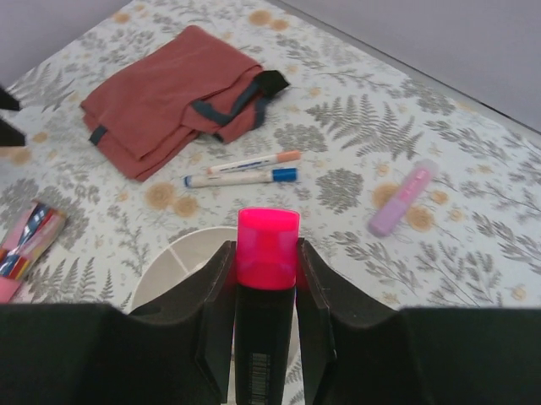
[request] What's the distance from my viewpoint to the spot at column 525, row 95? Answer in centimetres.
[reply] Estimated at 41.7 cm.
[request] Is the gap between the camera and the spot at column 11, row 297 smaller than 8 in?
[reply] No.
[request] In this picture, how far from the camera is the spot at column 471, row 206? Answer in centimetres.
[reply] Estimated at 38.2 cm.
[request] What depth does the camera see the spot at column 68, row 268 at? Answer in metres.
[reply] That's 0.402 m.
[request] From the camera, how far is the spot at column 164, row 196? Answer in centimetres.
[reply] 43.2 cm from the camera.
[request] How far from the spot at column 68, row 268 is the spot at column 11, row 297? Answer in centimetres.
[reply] About 6.7 cm.
